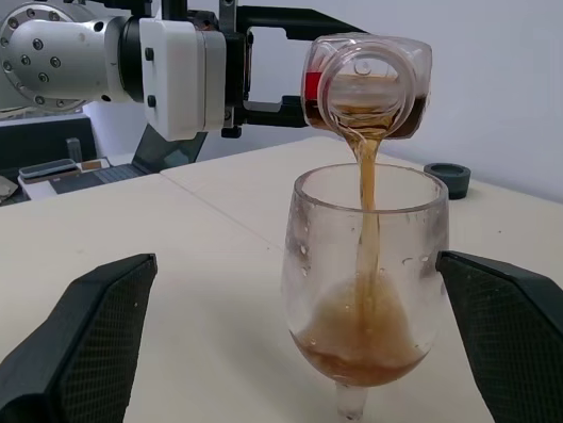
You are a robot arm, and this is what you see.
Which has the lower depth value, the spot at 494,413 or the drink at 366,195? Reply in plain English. That would be the spot at 494,413.
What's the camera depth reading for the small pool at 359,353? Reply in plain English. The small pool at 359,353 sits about 166 mm away.
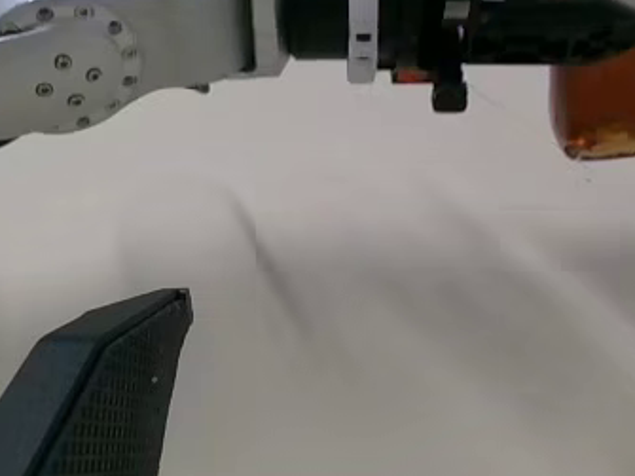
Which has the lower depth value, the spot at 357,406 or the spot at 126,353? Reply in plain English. That would be the spot at 126,353.
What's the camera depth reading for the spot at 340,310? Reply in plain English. The spot at 340,310 sits about 341 mm away.
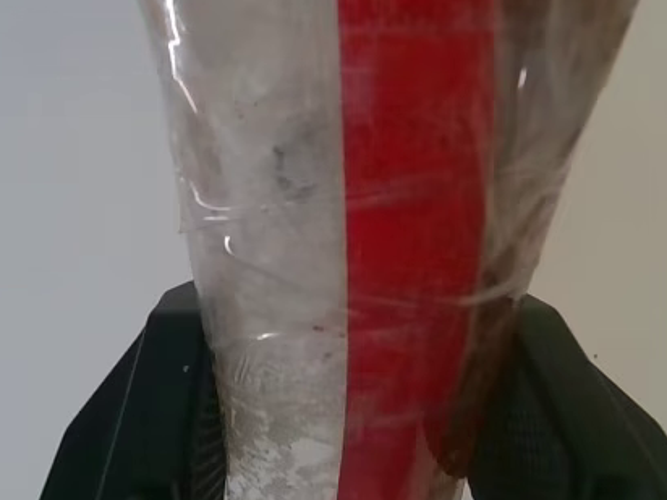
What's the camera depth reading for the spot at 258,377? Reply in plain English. The spot at 258,377 sits about 72 mm away.
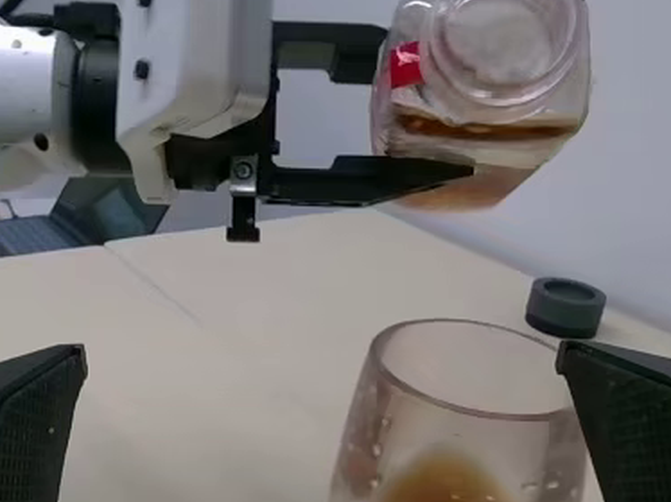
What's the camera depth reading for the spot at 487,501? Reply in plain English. The spot at 487,501 sits about 194 mm away.
